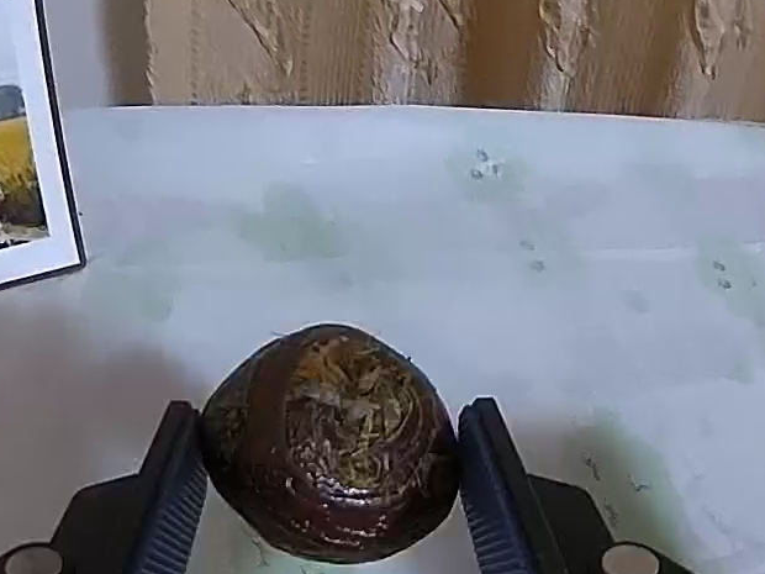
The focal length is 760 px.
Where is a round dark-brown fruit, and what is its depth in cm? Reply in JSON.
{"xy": [328, 438], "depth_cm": 10.6}
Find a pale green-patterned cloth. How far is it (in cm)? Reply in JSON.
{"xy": [747, 333], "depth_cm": 31.7}
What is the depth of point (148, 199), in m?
0.377
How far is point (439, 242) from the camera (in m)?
0.362
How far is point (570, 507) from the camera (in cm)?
8.7
